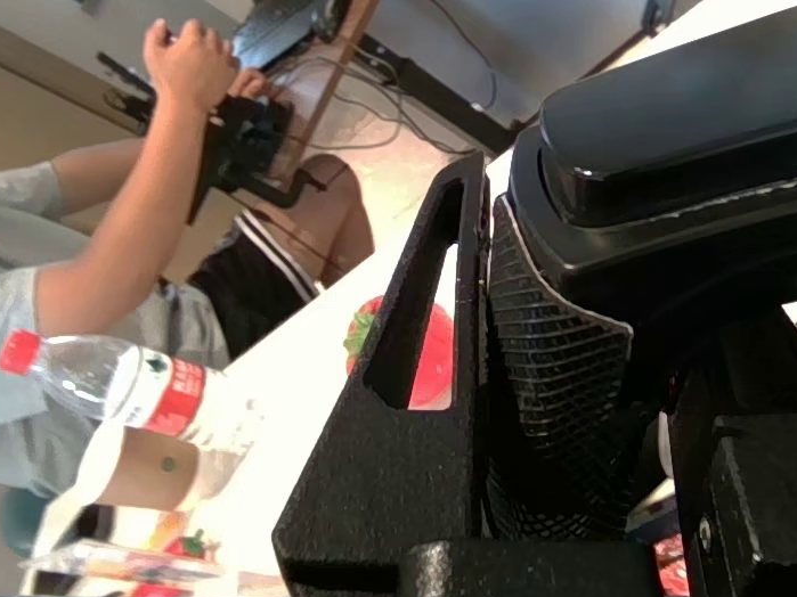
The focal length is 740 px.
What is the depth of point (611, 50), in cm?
199.9
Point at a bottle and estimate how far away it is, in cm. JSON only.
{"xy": [113, 378], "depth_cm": 58.4}
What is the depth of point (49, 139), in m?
2.569
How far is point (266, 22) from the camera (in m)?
1.379
